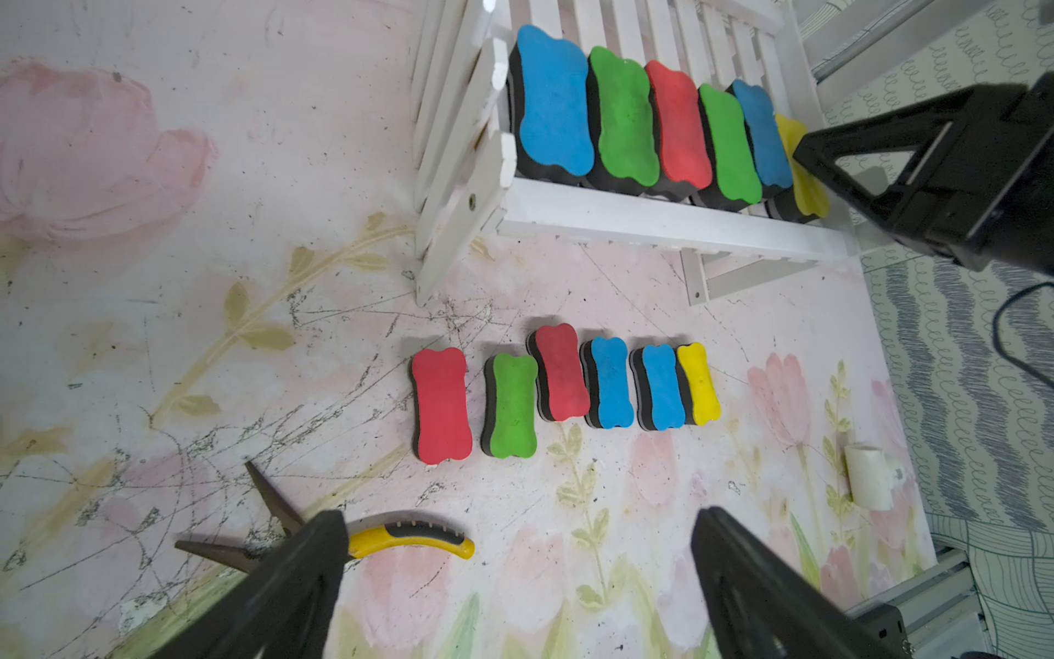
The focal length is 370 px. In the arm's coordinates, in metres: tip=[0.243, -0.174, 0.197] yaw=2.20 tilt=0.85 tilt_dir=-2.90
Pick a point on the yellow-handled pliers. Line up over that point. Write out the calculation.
Yellow-handled pliers: at (410, 539)
Spot straight below the gripper: (415, 475)
Error right in the picture ~ -0.003 m
Error up in the picture ~ -0.034 m
Picture right, in the arm's axes = (cos(yaw), sin(yaw)) = (cos(2.20), sin(2.20)) = (-0.589, 0.808)
Picture up, in the arm's axes = (-sin(yaw), cos(yaw)) = (-0.808, -0.589)
Move = error right * picture right + error up * picture up = -0.003 * (-0.589, 0.808) + (-0.034) * (-0.808, -0.589) = (0.029, 0.018) m
Goal = tip + move = (0.243, -0.174) + (0.029, 0.018) = (0.272, -0.156) m
Length of the move = sqrt(0.029**2 + 0.018**2) = 0.034 m
Already lined up (within 0.02 m)? 0.034 >= 0.02, so no
